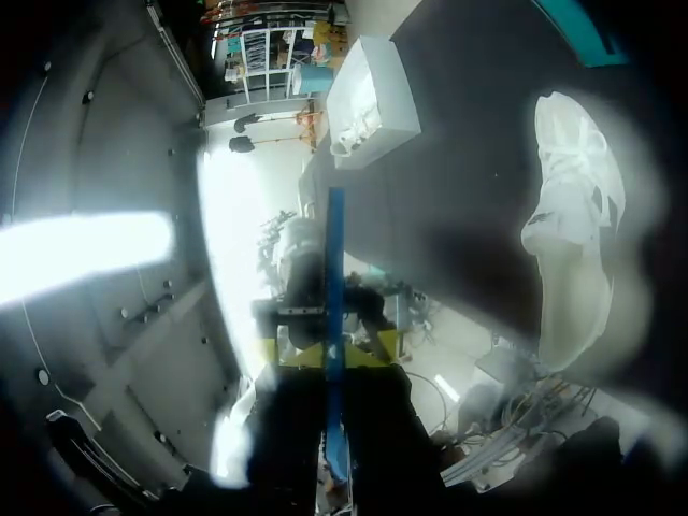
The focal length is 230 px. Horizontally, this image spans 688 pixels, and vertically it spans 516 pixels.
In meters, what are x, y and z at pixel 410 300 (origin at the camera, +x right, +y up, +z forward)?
(0.691, -0.372, 2.032)

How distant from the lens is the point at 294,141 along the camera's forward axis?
14.211 feet

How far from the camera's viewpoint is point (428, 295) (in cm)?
52.9

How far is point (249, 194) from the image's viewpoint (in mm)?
4223

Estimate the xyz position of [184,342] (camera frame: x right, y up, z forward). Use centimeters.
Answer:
(-257.7, -138.4, 304.7)

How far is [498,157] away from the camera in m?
0.254

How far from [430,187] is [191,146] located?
5.263 meters

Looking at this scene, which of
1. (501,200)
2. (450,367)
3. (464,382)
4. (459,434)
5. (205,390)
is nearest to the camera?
(501,200)

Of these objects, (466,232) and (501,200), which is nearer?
(501,200)

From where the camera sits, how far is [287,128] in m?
4.263

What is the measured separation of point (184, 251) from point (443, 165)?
4903mm

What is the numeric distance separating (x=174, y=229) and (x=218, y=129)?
237.4 cm

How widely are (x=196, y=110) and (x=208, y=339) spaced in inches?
200.94

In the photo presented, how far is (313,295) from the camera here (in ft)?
0.869

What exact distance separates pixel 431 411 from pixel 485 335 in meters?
1.257

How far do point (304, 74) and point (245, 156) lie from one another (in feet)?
7.116

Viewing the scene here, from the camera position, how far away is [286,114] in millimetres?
4168

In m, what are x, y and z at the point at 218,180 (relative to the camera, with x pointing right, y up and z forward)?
(-2.428, 1.668, 4.039)

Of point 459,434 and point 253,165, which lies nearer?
point 459,434

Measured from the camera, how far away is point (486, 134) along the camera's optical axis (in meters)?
0.260

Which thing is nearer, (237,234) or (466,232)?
(466,232)

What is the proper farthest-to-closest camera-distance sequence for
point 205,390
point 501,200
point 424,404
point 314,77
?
point 205,390 → point 314,77 → point 424,404 → point 501,200

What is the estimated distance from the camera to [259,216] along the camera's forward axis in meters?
4.309
